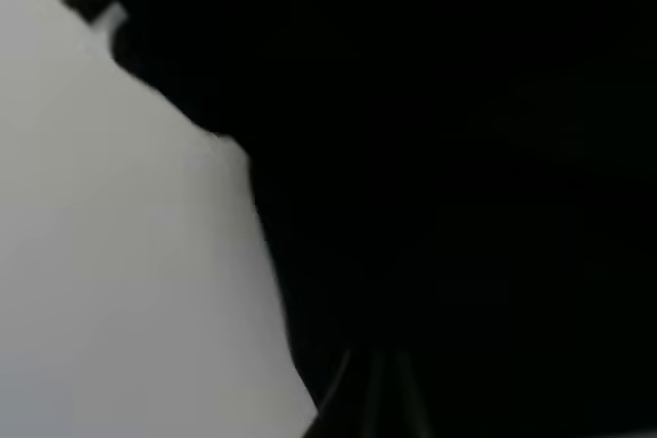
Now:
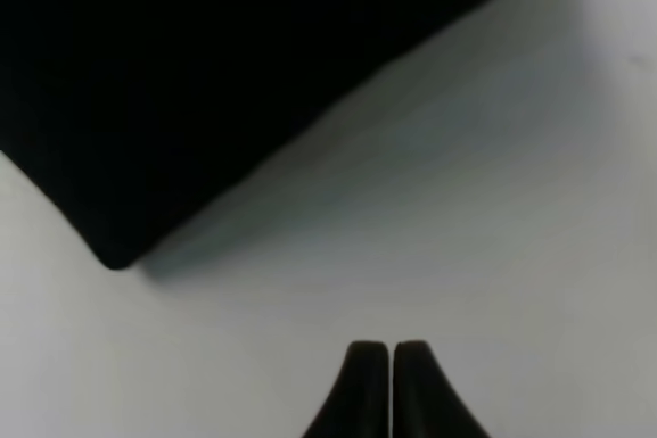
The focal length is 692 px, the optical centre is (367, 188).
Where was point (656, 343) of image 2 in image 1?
out of view
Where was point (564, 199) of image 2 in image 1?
out of view
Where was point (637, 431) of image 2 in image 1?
out of view
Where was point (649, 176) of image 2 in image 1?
out of view
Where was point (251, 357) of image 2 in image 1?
out of view
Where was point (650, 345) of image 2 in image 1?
out of view
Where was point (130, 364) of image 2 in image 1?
out of view
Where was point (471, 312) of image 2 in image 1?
out of view
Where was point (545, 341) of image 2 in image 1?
out of view
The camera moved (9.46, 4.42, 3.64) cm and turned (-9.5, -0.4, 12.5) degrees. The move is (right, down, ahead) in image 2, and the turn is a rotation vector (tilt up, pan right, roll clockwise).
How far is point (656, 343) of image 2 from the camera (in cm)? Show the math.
In image 1: out of view, so can't triangulate
Estimated depth: about 20.9 cm
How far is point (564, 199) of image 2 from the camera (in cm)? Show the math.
In image 1: out of view, so can't triangulate
Estimated depth: about 20.5 cm
